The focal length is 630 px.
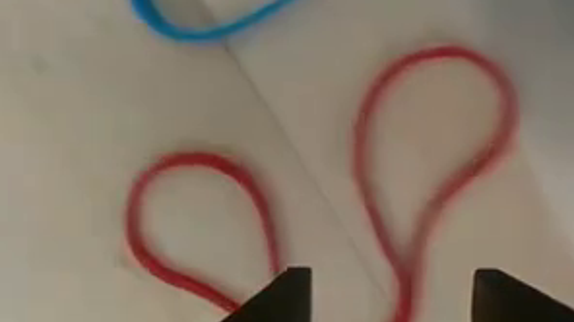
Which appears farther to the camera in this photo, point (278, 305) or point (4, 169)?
point (4, 169)

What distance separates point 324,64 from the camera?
0.446 feet

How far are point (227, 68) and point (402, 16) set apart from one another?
0.039 meters

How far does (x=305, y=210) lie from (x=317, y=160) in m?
0.012

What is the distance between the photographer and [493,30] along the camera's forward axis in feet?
0.428

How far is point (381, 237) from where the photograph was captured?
0.476 feet

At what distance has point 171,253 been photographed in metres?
0.151

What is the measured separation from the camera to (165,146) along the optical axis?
144 millimetres

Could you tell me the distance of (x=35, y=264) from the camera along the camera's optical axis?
6.13 inches

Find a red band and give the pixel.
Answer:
[408,293]

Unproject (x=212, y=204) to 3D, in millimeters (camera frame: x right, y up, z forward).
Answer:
(-17, -10, 147)

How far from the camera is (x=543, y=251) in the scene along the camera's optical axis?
0.142m

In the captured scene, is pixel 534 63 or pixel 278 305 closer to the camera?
pixel 278 305

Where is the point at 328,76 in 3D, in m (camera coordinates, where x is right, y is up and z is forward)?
(0.009, 0.018, 0.137)

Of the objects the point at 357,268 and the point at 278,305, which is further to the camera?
the point at 357,268

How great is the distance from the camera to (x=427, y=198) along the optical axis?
0.142 meters

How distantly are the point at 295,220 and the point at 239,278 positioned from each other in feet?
0.067

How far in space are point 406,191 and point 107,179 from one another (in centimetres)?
6.8
